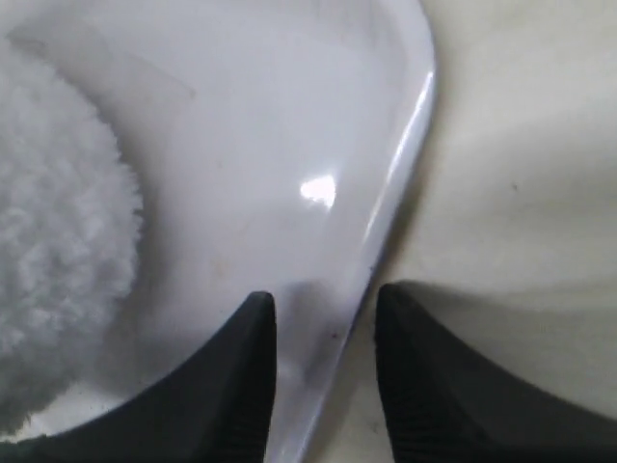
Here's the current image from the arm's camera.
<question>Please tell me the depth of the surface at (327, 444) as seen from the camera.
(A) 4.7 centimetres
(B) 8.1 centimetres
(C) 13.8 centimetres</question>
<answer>(C) 13.8 centimetres</answer>
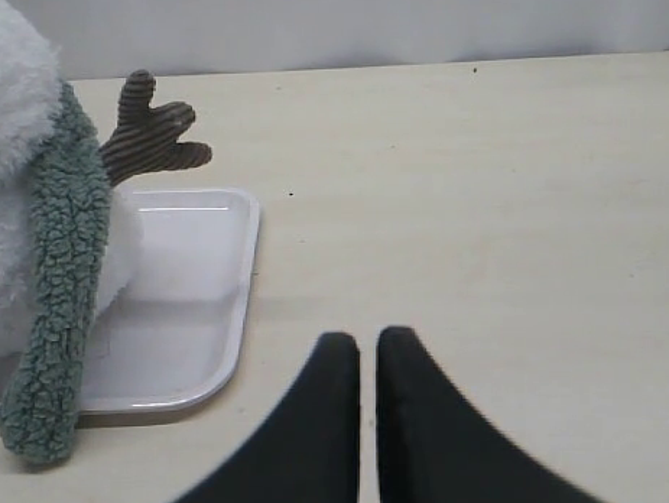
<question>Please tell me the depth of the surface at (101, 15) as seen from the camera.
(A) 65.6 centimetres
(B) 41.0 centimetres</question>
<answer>(A) 65.6 centimetres</answer>
